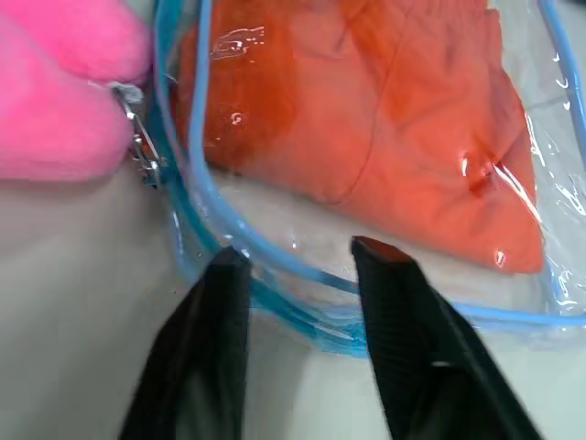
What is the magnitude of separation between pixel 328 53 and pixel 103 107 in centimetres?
7.2

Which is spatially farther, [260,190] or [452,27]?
[452,27]

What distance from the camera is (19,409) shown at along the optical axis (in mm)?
80

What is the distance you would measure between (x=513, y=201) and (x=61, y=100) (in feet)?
0.531

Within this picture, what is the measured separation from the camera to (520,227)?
0.146 meters

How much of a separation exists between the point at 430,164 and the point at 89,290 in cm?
11.9

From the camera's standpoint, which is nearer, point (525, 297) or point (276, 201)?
point (276, 201)

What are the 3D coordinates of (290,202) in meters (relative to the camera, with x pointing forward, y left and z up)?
(0.117, -0.001, 0.005)

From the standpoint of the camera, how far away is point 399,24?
0.145m

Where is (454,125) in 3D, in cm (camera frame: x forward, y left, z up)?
(14.5, -6.7, 3.8)

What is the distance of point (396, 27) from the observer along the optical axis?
144 mm

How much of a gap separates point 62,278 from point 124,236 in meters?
0.019

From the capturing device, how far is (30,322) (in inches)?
3.48

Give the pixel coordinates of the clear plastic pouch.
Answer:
[276,285]

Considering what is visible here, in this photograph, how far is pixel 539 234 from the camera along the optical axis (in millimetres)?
155

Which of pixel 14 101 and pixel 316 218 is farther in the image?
pixel 316 218

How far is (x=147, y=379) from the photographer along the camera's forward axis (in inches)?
2.43

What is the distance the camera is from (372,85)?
0.426 feet
